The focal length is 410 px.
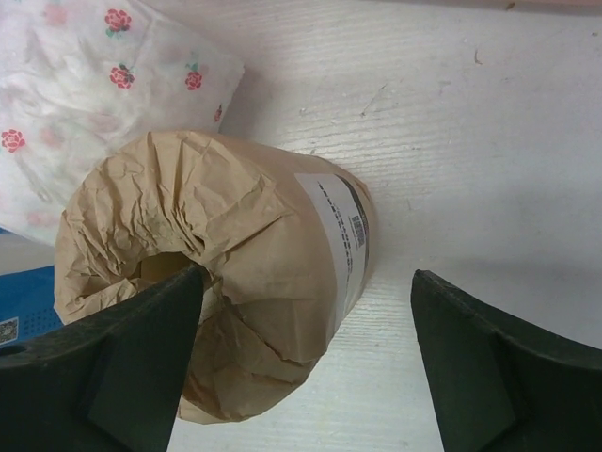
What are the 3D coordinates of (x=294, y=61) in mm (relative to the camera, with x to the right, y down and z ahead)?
(-3, -97, 241)

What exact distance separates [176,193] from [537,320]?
0.19 m

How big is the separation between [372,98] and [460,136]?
0.172 feet

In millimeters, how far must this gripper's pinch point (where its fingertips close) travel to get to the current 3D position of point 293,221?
28

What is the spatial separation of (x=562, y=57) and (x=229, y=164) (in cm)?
17.9

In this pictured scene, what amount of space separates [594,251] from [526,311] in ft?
0.15

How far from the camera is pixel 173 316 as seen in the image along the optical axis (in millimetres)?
119

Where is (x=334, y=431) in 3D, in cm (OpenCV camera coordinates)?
(2.1, 12.9, 25.4)

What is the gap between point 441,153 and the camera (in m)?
0.22

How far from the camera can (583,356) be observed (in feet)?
0.22

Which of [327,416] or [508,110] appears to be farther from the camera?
[327,416]

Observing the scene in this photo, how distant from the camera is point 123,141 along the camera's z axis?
18.2 centimetres

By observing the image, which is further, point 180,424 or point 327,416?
point 180,424

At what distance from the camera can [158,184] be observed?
0.14 m

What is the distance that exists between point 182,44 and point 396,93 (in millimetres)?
114

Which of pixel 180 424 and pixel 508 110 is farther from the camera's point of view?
pixel 180 424

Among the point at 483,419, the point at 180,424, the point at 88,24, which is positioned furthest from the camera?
the point at 180,424

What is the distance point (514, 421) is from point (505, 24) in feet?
0.67

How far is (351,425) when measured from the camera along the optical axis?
0.25 m

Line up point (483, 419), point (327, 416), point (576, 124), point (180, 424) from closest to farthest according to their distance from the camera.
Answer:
point (483, 419) → point (576, 124) → point (327, 416) → point (180, 424)

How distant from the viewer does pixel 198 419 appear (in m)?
0.15

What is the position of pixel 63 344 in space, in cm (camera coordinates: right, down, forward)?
(-4.5, 2.2, 7.9)

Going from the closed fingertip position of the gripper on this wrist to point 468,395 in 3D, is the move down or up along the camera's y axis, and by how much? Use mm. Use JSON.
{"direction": "down", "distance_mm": 22}

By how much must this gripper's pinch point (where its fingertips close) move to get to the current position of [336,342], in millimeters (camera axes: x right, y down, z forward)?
(20, 53, 99)

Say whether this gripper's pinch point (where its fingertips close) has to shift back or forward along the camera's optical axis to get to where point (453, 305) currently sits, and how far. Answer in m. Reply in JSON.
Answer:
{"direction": "back", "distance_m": 0.045}

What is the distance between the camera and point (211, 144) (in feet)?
0.45

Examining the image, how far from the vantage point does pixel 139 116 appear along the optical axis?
0.18 meters
